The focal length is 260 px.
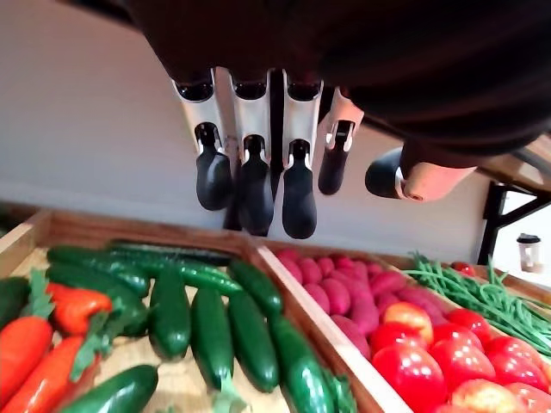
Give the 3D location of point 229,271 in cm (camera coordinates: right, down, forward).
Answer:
(-9.6, 10.3, 46.7)

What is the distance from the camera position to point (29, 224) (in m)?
0.377

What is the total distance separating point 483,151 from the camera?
0.105 m

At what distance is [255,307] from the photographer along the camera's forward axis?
0.352 metres

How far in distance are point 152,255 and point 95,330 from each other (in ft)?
0.620

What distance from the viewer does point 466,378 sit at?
0.326 metres

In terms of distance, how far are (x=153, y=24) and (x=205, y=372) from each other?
0.283m

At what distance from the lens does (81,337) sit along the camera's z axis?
0.782ft

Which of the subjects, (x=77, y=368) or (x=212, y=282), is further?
(x=212, y=282)

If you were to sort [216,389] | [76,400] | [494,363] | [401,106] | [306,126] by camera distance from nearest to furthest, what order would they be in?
[401,106], [306,126], [76,400], [216,389], [494,363]

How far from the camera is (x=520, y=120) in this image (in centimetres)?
6.8

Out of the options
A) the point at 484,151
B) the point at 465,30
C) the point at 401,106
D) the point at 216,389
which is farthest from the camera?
the point at 216,389

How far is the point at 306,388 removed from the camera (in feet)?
0.818

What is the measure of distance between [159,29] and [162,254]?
1.397ft

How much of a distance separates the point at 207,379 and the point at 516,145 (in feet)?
0.948

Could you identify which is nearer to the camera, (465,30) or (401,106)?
(465,30)

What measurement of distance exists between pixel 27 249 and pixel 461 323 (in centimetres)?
71.1

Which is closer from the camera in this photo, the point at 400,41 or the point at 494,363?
the point at 400,41

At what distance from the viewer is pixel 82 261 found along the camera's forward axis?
351 millimetres

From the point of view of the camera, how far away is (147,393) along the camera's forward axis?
0.667 ft

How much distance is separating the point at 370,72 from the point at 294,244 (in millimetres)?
616

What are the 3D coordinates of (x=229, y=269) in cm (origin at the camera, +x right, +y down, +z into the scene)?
(-9.7, 10.1, 46.9)

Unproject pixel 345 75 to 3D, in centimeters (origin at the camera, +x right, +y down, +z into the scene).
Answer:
(1.6, -3.5, 6.5)
